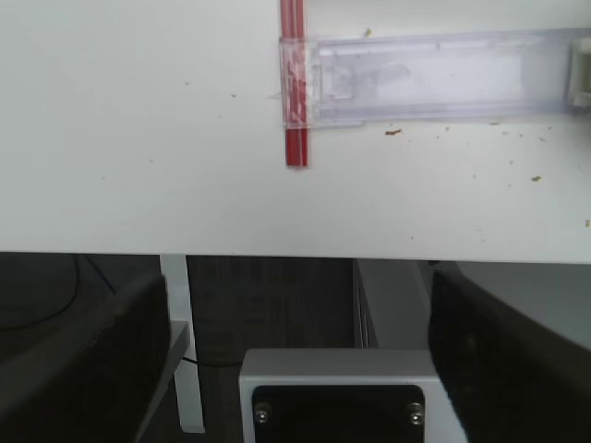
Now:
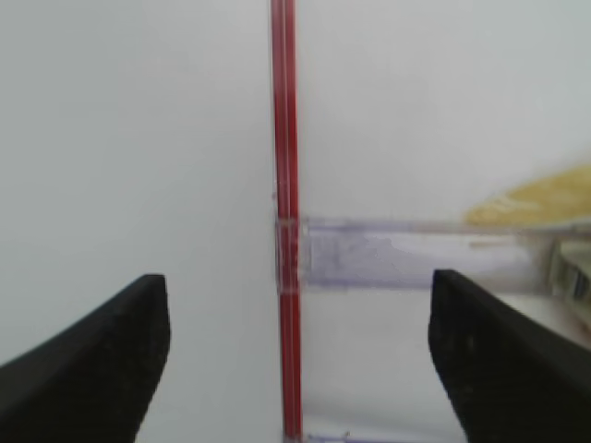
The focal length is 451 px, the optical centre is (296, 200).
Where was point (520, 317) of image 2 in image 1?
on the gripper
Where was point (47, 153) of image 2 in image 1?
out of view
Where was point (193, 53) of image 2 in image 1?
out of view
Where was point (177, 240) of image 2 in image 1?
out of view
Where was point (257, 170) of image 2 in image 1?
out of view
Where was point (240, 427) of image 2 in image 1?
[223, 62]
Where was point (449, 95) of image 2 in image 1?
out of view
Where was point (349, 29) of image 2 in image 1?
out of view
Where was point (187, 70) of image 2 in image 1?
out of view
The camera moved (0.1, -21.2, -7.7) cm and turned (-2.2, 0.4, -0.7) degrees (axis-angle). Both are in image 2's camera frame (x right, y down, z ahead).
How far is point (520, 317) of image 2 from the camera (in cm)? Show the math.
Match in image 1: it moves with the camera, so can't triangulate
Depth by eye ≈ 9.0 cm
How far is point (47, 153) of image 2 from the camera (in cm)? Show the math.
Match in image 1: out of view, so can't triangulate
Depth by eye ≈ 23.4 cm
